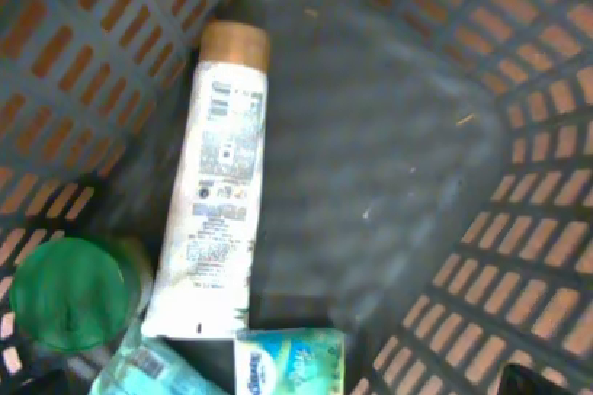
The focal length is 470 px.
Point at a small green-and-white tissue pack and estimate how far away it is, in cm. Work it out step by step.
Position in the image: (291, 369)
Opposite edges: (234, 372), (343, 372)
Size in pixels = 343 − 234 = 109 px
Physical size ≈ 7.5 cm
Distance from the camera = focal length × physical size ÷ size in pixels = 470 × 7.5 ÷ 109 = 32.3 cm
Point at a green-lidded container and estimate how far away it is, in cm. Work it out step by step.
Position in the image: (73, 292)
Opposite edges: (80, 238), (80, 350)
Size in pixels = 350 − 238 = 112 px
Physical size ≈ 6.3 cm
Distance from the camera = focal length × physical size ÷ size in pixels = 470 × 6.3 ÷ 112 = 26.4 cm
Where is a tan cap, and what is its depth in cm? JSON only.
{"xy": [236, 45], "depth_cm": 30.5}
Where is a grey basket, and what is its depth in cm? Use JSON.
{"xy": [579, 154], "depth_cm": 26.6}
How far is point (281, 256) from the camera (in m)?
0.349
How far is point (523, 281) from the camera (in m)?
0.250
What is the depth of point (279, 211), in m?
0.348
